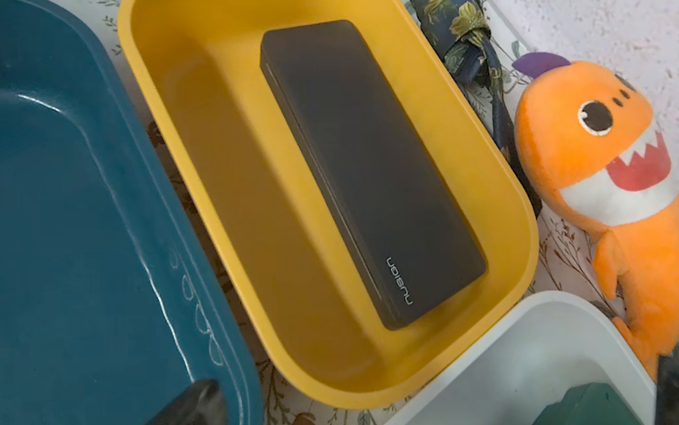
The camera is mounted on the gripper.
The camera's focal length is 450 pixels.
sensor-to-point x=534, y=361 distance:
11.3 inches
distance point x=522, y=157 to point x=569, y=316:
4.4 inches
point x=381, y=231 camera depth:
10.5 inches
point x=569, y=316 depth (from camera):
9.9 inches
